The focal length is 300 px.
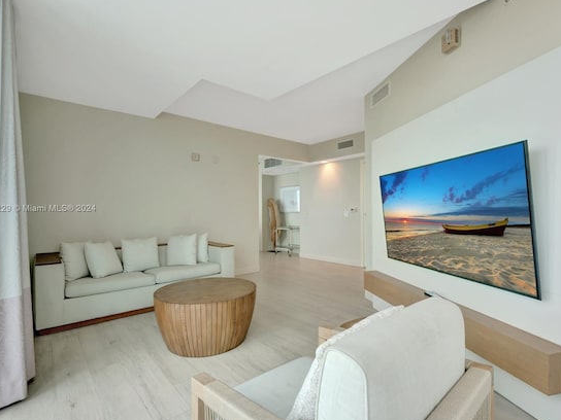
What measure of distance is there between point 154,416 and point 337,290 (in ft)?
10.2

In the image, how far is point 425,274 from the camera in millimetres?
2605

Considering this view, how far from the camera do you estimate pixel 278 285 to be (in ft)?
16.0

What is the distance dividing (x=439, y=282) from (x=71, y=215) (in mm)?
4382

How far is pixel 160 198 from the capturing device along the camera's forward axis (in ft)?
15.5

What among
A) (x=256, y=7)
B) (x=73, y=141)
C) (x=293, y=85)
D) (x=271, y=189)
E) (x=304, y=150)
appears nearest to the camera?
(x=256, y=7)

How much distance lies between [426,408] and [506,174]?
59.5 inches

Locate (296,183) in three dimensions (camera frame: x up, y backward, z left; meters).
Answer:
(0.78, -8.72, -0.49)

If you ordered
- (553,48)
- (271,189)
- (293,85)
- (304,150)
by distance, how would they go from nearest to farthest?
1. (553,48)
2. (293,85)
3. (304,150)
4. (271,189)

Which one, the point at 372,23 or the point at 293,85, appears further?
the point at 293,85

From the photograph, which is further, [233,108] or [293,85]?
[233,108]

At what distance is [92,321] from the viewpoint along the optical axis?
3384 mm

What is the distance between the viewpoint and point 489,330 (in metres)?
1.77

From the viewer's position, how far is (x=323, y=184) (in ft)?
23.7

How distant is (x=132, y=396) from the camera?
6.62 feet

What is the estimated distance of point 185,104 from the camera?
4.39 meters

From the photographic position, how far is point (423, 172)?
8.11ft

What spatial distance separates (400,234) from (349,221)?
3.74m

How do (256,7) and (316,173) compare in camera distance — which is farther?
(316,173)

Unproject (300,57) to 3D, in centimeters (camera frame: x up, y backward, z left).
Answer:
(135, -258, -18)

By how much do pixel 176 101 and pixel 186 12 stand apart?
2363 mm

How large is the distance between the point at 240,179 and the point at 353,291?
291 centimetres

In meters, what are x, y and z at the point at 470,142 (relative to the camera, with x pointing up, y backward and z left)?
(0.49, -2.09, -1.39)
